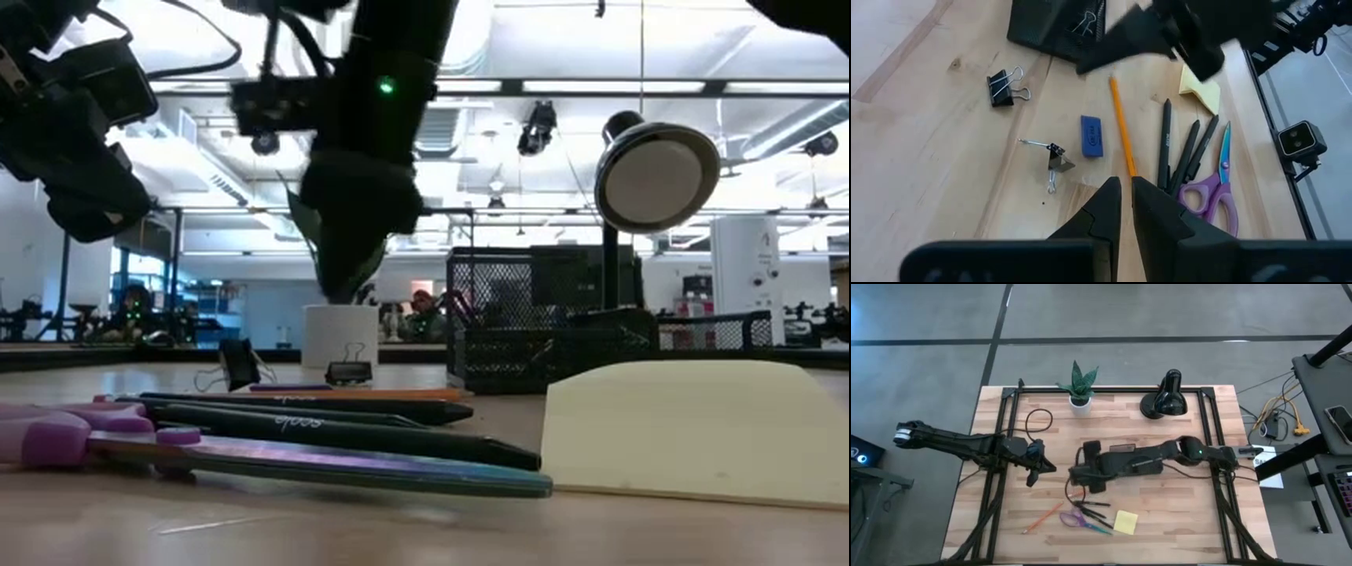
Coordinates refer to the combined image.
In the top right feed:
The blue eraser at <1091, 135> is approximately 2.2 cm in width.
